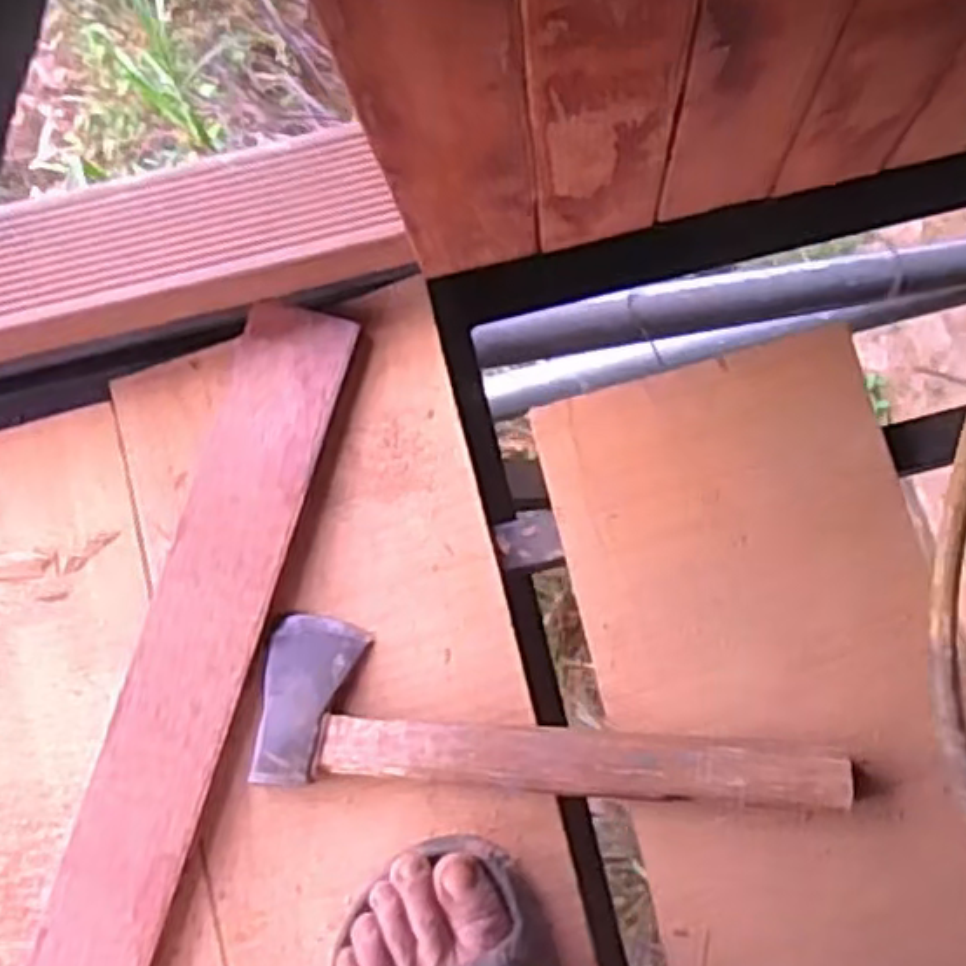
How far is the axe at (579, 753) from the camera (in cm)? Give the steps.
Opposite edges: (255, 738), (854, 765)
Real size ≈ 31.7 cm
Apparent size = sqrt((854 - 255)^2 + (765 - 738)^2) = 600 px
Focal length ≈ 1040 px
Depth = focal length * real size / apparent size = 1040 * 31.7 / 600 = 54.9 cm
